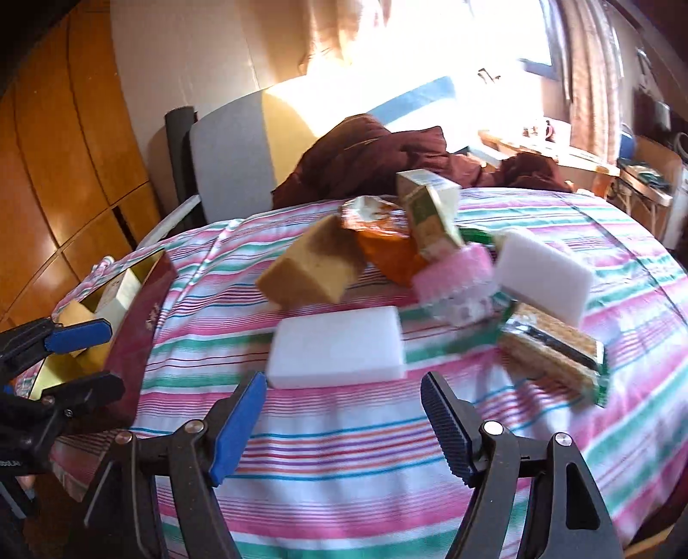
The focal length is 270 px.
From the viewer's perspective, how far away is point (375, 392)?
166 mm

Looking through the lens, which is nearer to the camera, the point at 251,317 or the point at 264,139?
the point at 251,317

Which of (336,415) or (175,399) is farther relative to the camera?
(175,399)

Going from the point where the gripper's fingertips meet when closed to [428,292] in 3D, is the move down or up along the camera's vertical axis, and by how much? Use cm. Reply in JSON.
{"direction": "up", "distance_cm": 4.4}

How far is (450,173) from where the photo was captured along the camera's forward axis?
0.39m

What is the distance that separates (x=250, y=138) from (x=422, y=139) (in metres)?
0.74

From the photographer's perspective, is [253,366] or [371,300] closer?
[253,366]

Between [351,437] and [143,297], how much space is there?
0.856 ft

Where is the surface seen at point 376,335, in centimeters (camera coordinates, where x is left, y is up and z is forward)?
(-2.3, -2.3, 17.8)

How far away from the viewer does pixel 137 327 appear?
213mm

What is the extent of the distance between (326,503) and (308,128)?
98.5 cm

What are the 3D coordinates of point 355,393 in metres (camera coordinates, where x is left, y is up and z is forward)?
(-0.008, -0.060, 0.168)

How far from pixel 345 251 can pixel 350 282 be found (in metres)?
0.03

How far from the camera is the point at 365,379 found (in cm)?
16.6

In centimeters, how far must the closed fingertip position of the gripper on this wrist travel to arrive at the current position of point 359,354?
4.2

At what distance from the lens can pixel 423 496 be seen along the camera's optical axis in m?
0.11

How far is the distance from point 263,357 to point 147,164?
5.081ft

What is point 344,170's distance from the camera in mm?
392

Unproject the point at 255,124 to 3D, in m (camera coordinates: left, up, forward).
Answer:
(0.322, 0.656, 0.777)

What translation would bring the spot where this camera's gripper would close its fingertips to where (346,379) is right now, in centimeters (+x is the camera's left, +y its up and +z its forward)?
(-0.1, -1.4, 3.7)

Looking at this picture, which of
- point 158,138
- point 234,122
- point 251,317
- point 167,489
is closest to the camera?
point 167,489

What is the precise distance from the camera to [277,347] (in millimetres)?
185

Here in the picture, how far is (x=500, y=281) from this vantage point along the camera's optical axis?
0.20m

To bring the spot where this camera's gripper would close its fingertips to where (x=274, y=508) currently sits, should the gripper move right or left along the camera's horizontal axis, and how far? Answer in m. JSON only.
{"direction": "left", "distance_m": 0.040}

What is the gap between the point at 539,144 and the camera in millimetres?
743

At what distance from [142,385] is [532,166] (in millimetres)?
710

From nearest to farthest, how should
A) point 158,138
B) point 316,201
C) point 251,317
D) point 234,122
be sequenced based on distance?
point 251,317, point 316,201, point 234,122, point 158,138
